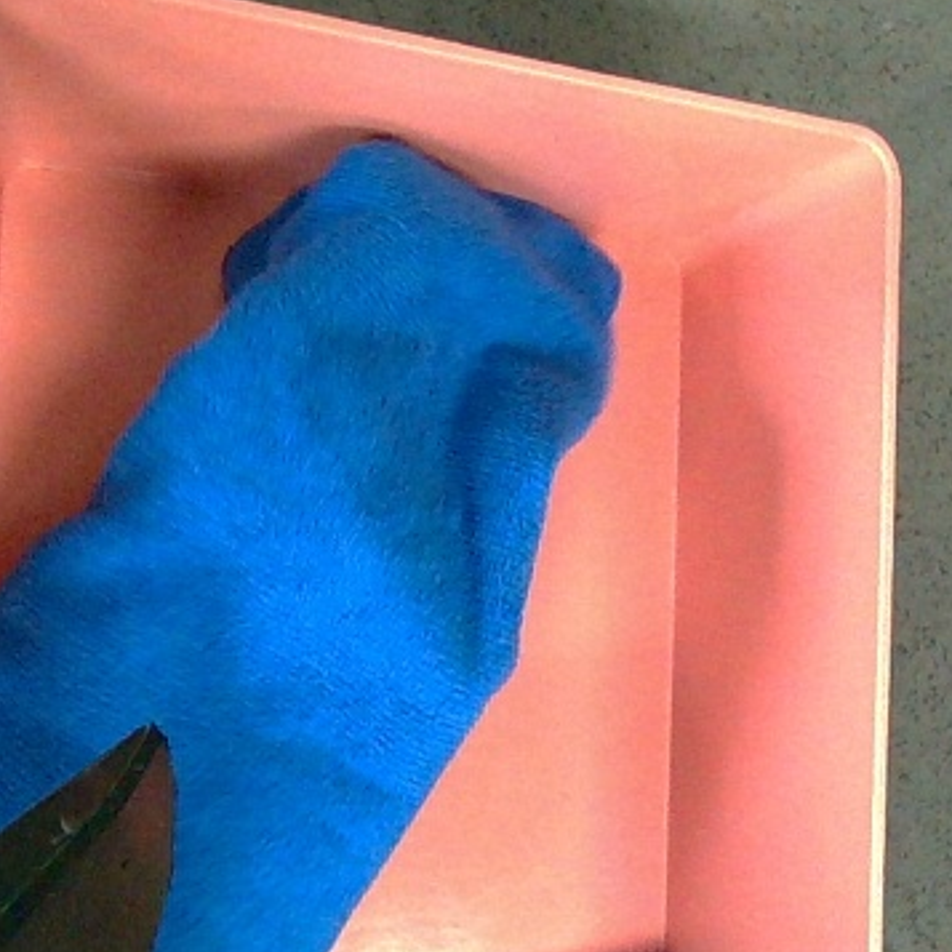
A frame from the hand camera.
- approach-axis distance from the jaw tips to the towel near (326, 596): 5.4in
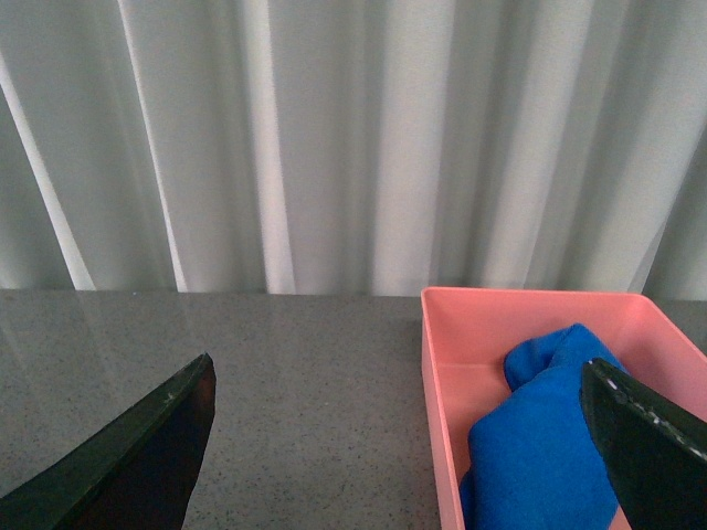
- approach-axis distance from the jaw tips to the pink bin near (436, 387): 7.4in
